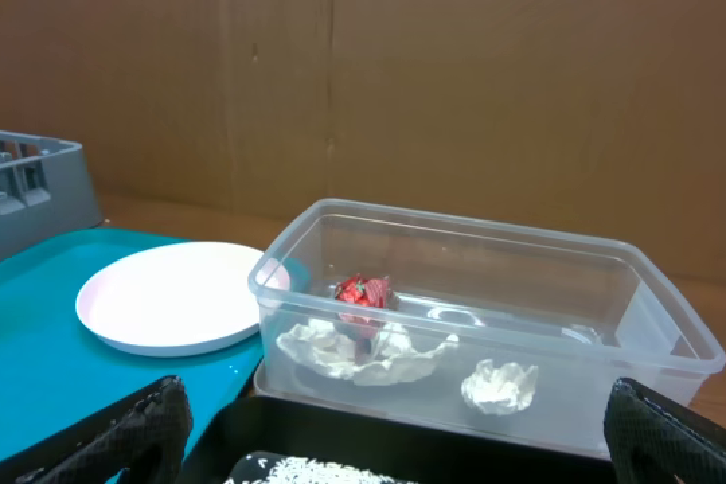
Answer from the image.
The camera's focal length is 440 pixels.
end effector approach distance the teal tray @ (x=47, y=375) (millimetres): 183
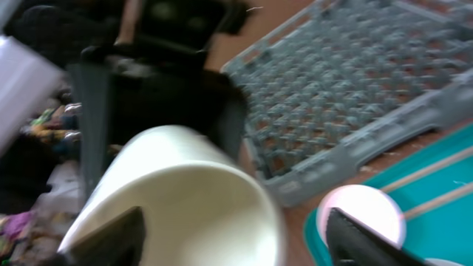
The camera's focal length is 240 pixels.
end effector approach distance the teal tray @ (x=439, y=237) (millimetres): 184
